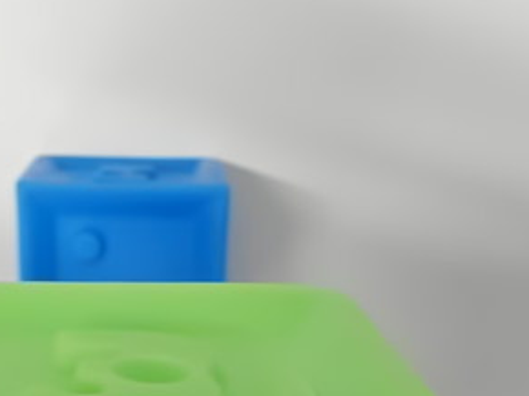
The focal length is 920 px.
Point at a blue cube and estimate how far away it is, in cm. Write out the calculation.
Location: (99, 218)
Endpoints: (19, 218), (227, 218)
Apparent size = 227 - 19 = 208 px
True size ≈ 5.2 cm
Distance from the camera = focal length · true size / apparent size = 920 · 5.2 / 208 = 23.0 cm
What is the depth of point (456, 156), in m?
0.272
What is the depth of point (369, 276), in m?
0.283
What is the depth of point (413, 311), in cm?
28.6
